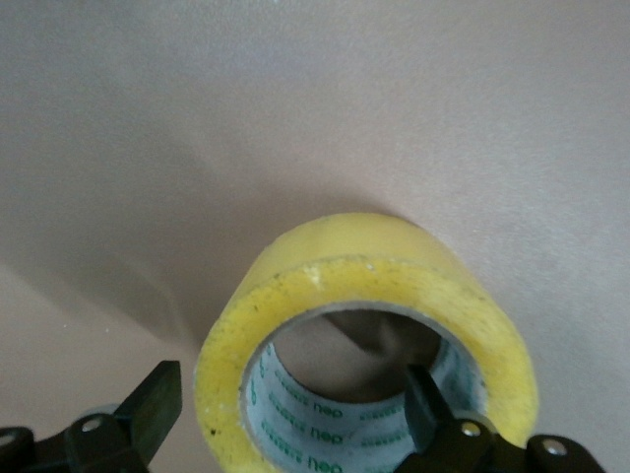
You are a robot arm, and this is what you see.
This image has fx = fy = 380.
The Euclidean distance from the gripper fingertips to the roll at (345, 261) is 8 cm.
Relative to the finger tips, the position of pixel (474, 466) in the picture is lower.
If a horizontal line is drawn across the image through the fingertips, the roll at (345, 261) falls above it.
